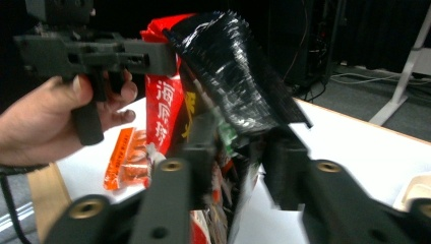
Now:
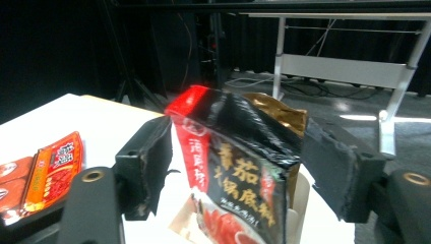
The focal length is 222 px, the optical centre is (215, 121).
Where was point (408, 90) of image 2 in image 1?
out of view
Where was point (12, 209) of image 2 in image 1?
hidden
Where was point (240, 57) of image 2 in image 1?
[351, 49]
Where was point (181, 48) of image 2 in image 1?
[293, 35]
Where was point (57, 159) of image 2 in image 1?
hidden
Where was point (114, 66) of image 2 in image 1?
hidden
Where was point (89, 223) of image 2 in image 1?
on the gripper
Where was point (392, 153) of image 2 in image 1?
out of view
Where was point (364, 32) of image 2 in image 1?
out of view
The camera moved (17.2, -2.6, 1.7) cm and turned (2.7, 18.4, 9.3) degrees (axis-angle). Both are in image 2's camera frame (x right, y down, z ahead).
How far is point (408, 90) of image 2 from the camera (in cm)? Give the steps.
Same point in image 1: out of view, so can't triangulate
Depth by eye ≈ 173.6 cm
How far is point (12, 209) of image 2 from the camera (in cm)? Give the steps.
Same point in image 1: hidden, so can't triangulate
Depth by eye ≈ 33.4 cm
